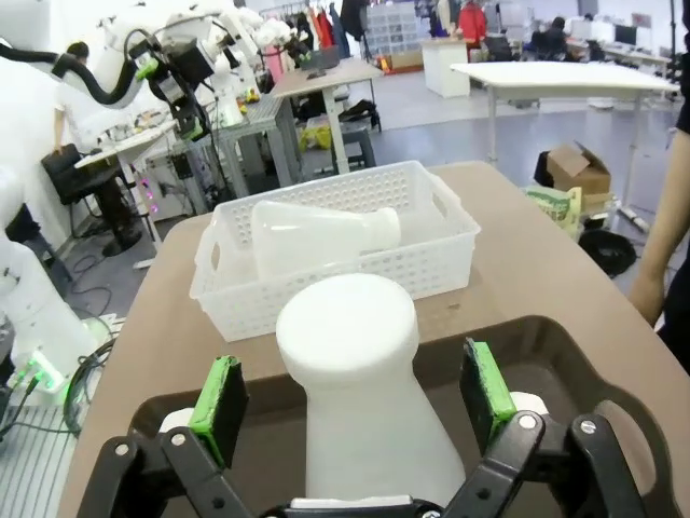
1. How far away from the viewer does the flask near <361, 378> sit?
Approximately 109 millimeters
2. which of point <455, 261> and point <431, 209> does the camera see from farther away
Point <431, 209>
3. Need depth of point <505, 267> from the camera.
Approximately 422 millimeters
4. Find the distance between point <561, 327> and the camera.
Approximately 295 millimeters
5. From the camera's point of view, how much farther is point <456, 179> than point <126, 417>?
Approximately 292 millimeters
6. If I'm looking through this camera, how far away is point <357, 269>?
Approximately 358 millimeters
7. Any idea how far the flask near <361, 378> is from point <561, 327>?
Approximately 257 millimeters
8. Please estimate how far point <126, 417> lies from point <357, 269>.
Approximately 278 millimeters
